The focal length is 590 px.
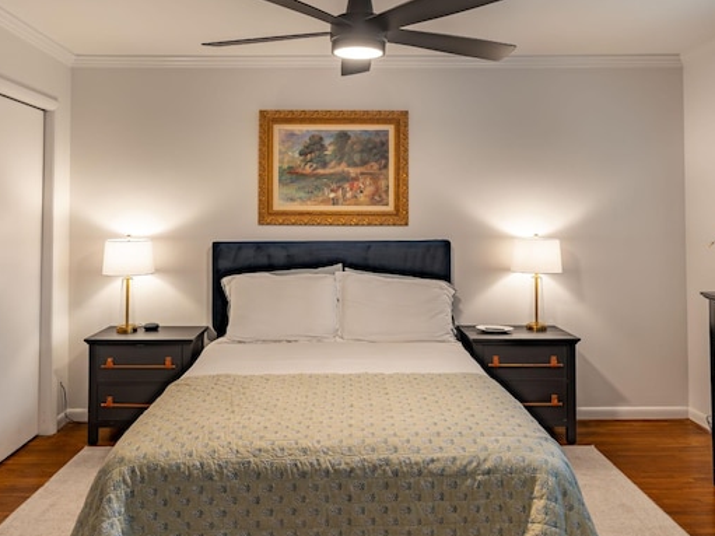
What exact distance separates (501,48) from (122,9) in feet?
6.93

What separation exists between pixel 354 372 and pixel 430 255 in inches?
58.8

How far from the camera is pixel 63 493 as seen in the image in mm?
3012

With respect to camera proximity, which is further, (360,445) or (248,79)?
(248,79)

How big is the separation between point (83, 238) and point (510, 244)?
309 centimetres

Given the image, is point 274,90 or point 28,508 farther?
point 274,90

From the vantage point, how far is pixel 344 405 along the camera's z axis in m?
2.37

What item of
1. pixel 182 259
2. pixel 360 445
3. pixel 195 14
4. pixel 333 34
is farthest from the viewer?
pixel 182 259

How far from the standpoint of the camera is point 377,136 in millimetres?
4254

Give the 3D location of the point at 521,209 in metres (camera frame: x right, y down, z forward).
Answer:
(1.18, -0.43, 4.31)

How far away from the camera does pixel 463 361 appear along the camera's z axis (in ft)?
10.5

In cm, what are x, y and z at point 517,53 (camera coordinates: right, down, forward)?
(112, -150, 419)

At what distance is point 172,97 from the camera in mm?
4179

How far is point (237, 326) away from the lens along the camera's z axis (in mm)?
3687

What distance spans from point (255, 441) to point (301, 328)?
1662 millimetres

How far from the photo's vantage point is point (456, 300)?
430cm

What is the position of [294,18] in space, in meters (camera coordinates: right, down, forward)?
(-0.37, -1.47, 3.47)

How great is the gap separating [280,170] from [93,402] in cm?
201

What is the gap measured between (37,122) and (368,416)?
3.05m

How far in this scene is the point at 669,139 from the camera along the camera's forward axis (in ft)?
14.2

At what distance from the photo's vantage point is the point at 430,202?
4.28 m

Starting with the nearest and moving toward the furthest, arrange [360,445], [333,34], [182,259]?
1. [360,445]
2. [333,34]
3. [182,259]
